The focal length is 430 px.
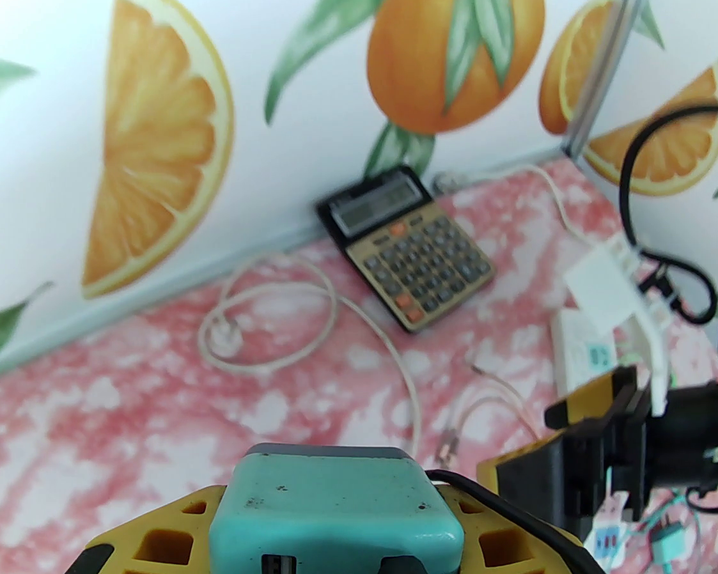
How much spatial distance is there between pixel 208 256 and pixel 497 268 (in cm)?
34.8

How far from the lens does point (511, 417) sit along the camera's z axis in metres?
0.42

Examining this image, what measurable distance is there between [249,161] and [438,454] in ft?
1.15

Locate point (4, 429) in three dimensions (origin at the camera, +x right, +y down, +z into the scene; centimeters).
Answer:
(-42.3, 17.1, 35.6)

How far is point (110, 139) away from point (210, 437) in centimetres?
29.9

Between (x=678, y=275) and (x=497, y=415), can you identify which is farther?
(x=678, y=275)

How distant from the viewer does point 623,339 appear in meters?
0.47

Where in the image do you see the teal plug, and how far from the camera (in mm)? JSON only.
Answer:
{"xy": [330, 497], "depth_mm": 64}

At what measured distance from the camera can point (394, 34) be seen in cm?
37.5

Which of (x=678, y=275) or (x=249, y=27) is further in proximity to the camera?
(x=678, y=275)

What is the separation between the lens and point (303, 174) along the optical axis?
1.564 feet

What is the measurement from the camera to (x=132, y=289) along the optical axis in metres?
0.47

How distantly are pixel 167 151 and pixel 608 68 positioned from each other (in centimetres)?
65.5

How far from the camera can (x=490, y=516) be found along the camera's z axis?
0.07 m

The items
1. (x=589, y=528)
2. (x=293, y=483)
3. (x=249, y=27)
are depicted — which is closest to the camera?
(x=293, y=483)

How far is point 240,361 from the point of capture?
43.6 cm

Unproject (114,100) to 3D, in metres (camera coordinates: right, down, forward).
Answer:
(-0.201, -0.159, 0.292)

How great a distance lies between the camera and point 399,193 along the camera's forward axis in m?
0.53
